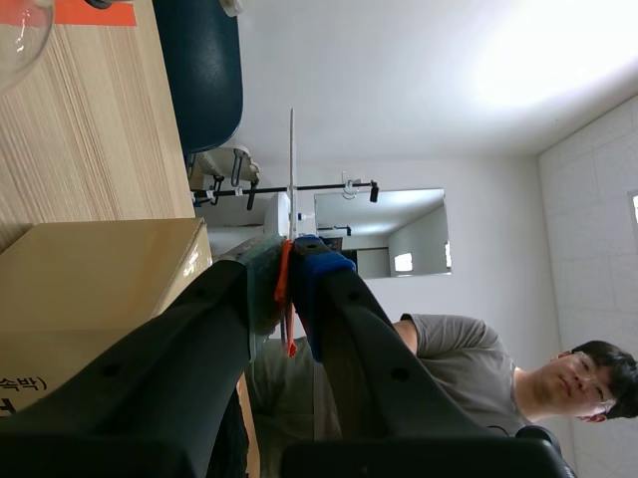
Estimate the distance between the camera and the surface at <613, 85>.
1.80 m
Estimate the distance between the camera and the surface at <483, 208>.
2.64 m
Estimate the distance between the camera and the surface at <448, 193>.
2.66 m
